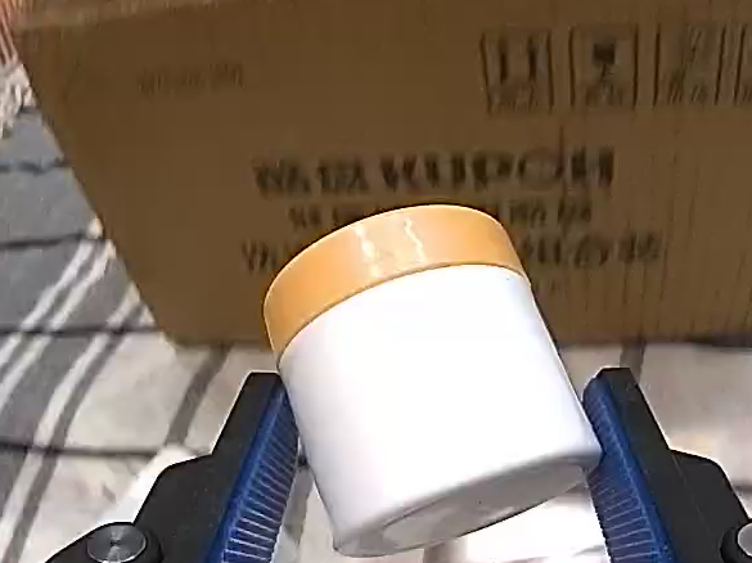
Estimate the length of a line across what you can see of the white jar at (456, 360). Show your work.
Physical span ≈ 3.7 cm
Endpoints: (296, 425), (545, 324)
Apparent span = √((545 - 296)² + (425 - 324)²) = 269 px
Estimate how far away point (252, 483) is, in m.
0.094
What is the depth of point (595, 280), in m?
0.246
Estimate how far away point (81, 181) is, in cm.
23.9
